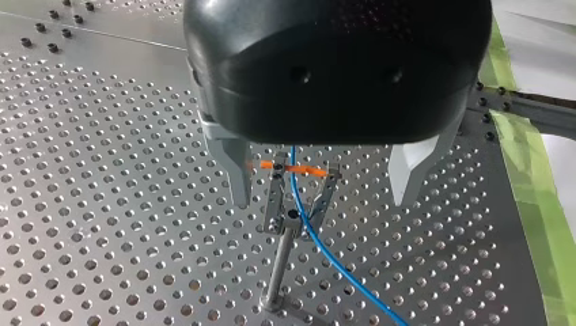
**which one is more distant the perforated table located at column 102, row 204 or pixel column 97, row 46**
Pixel column 97, row 46, it's more distant.

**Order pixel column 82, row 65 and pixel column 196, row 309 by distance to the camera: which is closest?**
Pixel column 196, row 309 is closer to the camera.

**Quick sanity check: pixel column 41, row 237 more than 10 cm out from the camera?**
yes

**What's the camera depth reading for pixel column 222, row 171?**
That's 38.8 cm.

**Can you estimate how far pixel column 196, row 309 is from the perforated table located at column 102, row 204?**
It's about 12.4 cm.

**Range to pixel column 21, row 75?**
Maybe 42.9 cm.

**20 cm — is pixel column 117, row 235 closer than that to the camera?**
no

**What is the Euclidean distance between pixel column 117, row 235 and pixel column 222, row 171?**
That's roughly 10.5 cm.

